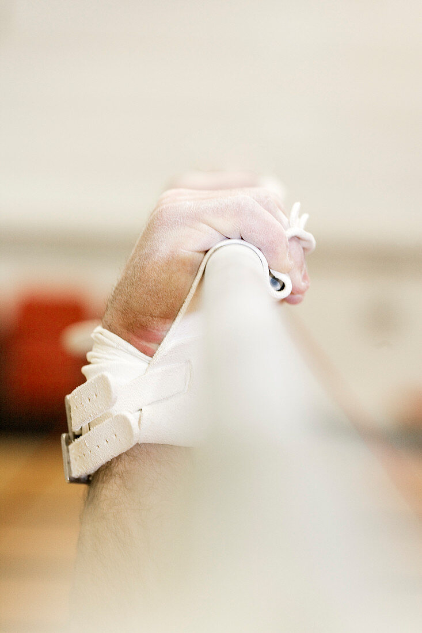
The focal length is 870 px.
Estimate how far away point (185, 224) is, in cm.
43.7
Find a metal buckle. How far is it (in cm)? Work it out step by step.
Location: (66, 450)
Edges: (64, 397), (74, 483)
Apparent size = √((74 - 64)² + (483 - 397)²) = 87 px
Physical size ≈ 5.0 cm
Depth = focal length · physical size / apparent size = 870 · 5.0 / 87 = 50.0 cm
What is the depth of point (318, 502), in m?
0.30
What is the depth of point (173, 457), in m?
0.45
